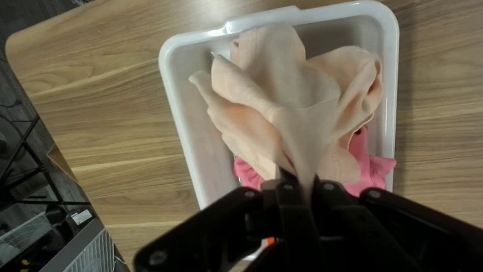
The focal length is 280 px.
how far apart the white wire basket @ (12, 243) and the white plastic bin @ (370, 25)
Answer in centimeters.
approx. 272.7 centimetres
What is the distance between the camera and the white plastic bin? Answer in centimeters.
approx. 28.4 centimetres
